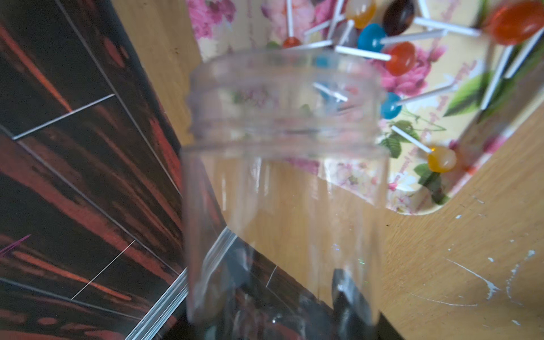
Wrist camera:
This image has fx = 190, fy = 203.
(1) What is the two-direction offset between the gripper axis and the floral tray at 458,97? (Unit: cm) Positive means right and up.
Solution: [9.6, 7.6]
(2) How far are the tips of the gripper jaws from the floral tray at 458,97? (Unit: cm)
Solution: 13.1
